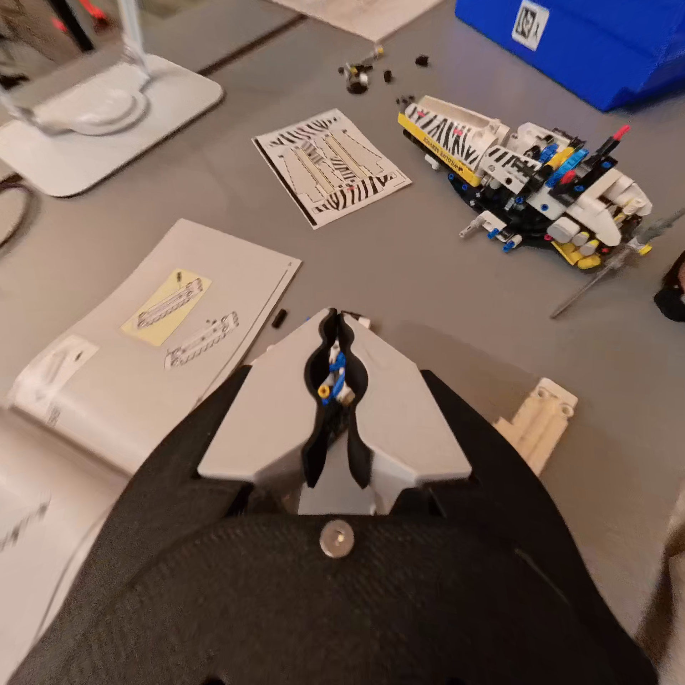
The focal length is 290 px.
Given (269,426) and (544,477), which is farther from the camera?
(544,477)

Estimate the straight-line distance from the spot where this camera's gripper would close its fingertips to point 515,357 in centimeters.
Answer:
13.4

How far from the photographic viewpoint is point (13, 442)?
0.165 meters

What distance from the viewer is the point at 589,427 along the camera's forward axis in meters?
0.183

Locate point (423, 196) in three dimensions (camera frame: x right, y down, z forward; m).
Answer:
(0.075, -0.136, 0.266)

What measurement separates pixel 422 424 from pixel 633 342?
0.226m

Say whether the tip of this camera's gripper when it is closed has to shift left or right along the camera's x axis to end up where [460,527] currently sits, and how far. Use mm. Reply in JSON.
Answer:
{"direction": "right", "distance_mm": 21}

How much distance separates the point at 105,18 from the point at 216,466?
10.881 feet

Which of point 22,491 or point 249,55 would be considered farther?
point 249,55

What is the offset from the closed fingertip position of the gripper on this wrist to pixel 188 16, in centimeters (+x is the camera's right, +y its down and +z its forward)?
(-22.8, -46.8, 27.3)

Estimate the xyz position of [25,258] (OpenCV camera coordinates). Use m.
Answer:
(-0.278, -0.074, 0.253)

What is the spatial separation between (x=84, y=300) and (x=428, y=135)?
1.038 feet

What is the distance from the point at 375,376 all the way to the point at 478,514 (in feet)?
0.149

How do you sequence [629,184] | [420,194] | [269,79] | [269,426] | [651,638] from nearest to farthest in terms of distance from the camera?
[269,426] → [651,638] → [629,184] → [420,194] → [269,79]

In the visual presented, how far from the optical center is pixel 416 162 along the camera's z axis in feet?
0.934

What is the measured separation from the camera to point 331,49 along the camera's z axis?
375 mm

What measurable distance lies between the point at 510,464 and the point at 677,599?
19.1cm

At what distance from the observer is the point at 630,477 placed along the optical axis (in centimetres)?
17.1

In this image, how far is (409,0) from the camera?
417 millimetres

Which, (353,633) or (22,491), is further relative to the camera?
(22,491)

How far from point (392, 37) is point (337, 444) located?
51.5 centimetres

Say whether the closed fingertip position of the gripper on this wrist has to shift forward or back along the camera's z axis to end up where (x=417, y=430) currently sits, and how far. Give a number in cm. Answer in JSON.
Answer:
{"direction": "back", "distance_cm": 7.8}

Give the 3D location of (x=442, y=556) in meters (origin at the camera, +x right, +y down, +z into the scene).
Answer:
(0.017, 0.036, 0.048)

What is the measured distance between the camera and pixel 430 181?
27.3cm

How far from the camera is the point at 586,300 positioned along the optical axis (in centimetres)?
21.8

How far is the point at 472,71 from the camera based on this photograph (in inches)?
13.49

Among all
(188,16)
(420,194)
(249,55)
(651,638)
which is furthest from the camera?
(188,16)
